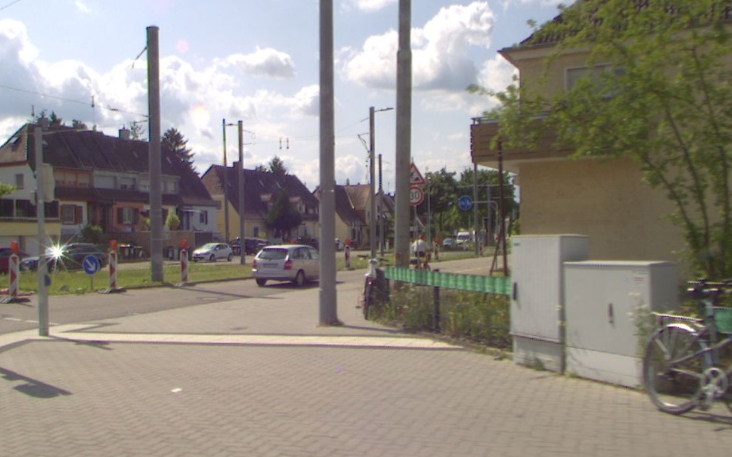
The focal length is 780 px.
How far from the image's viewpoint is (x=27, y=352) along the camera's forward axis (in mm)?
10677

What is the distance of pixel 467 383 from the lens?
7803 mm

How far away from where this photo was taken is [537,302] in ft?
28.3

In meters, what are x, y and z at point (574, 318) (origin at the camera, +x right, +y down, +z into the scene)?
(2.07, 0.87, 8.10)

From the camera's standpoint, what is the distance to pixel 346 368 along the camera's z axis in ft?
29.1

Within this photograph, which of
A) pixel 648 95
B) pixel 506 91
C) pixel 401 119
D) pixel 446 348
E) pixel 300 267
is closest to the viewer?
pixel 648 95

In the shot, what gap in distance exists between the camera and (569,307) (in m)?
8.17

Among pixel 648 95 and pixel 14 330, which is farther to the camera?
pixel 14 330

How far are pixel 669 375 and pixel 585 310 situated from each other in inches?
65.8

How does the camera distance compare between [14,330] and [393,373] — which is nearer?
[393,373]

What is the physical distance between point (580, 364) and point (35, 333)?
9336 mm

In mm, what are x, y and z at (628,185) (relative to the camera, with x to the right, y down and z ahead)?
(6598, -1056, 20809)

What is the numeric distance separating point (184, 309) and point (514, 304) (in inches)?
391

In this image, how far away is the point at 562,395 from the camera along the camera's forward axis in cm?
725

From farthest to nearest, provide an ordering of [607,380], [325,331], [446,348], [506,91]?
[325,331] → [446,348] → [506,91] → [607,380]

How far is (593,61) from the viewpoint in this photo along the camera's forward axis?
10.3 m

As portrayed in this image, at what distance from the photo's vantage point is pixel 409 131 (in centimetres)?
1804

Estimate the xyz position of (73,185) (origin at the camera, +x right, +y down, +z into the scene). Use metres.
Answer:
(-23.58, -3.39, 60.94)

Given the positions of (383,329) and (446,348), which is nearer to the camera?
(446,348)

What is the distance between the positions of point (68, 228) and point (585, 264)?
188 feet

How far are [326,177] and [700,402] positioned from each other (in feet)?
27.2

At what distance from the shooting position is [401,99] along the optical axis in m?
18.0

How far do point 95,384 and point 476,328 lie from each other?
5157 millimetres
